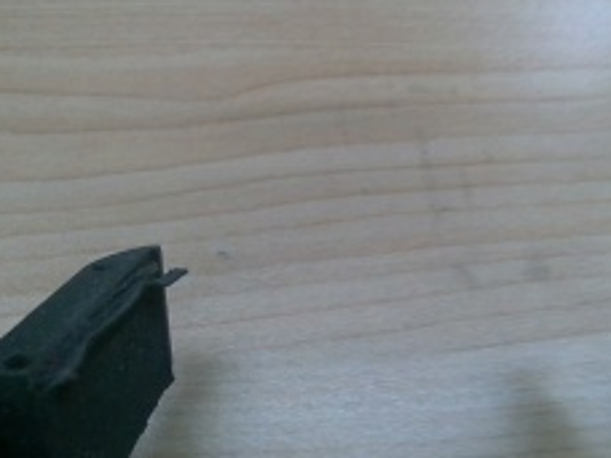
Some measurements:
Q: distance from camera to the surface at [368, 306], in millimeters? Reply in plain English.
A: The range from the camera to the surface at [368, 306] is 122 millimeters.
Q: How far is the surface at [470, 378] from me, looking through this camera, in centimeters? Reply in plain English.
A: Relative to the camera, the surface at [470, 378] sits at a depth of 11.4 centimeters.
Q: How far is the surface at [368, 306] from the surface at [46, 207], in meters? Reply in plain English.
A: From the surface at [368, 306] to the surface at [46, 207] it is 0.075 meters.
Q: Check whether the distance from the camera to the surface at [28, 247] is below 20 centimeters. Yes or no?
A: Yes
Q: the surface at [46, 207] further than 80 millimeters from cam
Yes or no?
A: Yes
